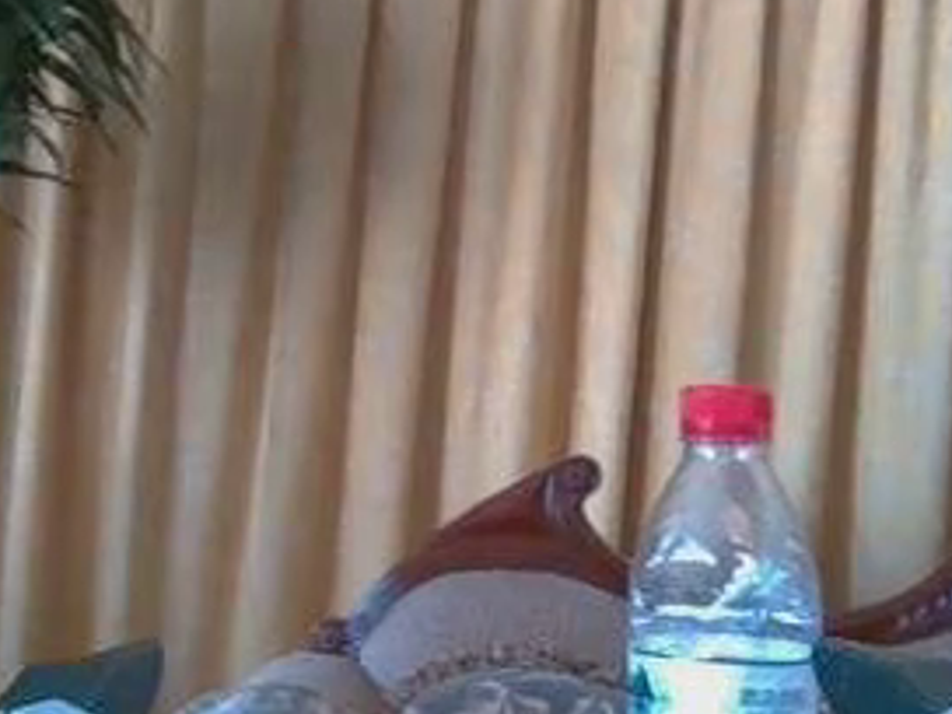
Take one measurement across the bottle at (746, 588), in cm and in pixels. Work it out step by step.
Actual span: about 6.3 cm
Edge pixels: (631, 588), (817, 588)
Span in pixels = 817 - 631 = 186 px
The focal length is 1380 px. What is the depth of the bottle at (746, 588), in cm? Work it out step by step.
Depth = focal length * actual span / span in pixels = 1380 * 6.3 / 186 = 46.7 cm
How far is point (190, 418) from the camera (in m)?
2.539
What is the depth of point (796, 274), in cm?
236.3
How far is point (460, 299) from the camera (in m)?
2.487
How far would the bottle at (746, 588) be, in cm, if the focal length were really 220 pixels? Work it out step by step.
Depth = focal length * actual span / span in pixels = 220 * 6.3 / 186 = 7.5 cm
